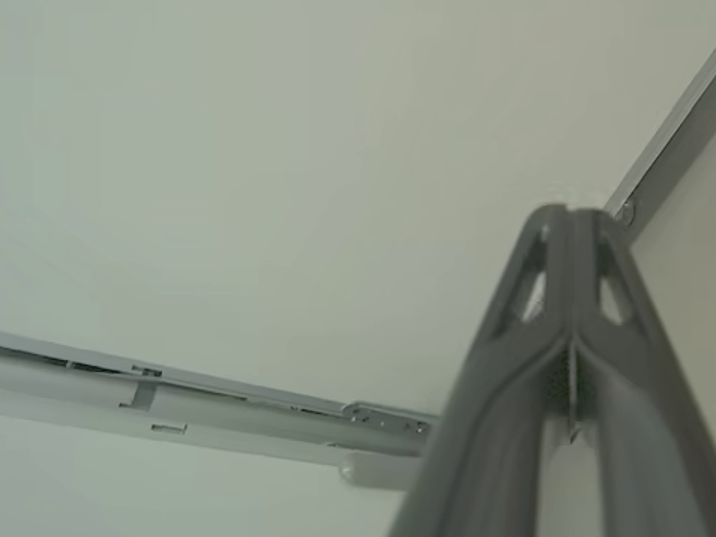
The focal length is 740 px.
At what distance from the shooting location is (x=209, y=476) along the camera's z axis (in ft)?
2.891

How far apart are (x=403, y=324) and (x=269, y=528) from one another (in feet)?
0.864

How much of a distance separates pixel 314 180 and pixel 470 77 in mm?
205

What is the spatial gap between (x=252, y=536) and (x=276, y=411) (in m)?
0.200

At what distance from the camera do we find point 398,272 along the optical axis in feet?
2.949

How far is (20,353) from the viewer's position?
3.221 ft

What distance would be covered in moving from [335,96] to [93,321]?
41.3 centimetres

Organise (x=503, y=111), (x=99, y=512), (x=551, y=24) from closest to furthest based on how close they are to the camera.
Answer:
(x=551, y=24) → (x=503, y=111) → (x=99, y=512)

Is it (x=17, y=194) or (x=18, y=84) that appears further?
(x=17, y=194)

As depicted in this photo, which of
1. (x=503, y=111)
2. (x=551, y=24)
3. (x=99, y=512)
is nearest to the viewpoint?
(x=551, y=24)

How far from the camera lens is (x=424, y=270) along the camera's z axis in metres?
0.894

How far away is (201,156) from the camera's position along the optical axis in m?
0.805

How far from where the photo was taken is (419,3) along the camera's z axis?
67.7 cm

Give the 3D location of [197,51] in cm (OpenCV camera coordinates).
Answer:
(-14.8, -20.5, 72.7)

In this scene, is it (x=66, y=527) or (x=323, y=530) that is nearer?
(x=66, y=527)

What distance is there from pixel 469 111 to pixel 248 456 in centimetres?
46.2

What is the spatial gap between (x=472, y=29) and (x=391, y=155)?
0.544 feet

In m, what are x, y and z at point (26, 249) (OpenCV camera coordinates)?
(-0.342, -0.025, 0.889)

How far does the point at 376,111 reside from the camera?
75.6cm

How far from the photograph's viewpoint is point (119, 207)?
85.0 centimetres

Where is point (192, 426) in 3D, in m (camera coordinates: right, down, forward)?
(-0.173, 0.172, 0.917)

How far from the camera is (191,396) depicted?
1000 millimetres
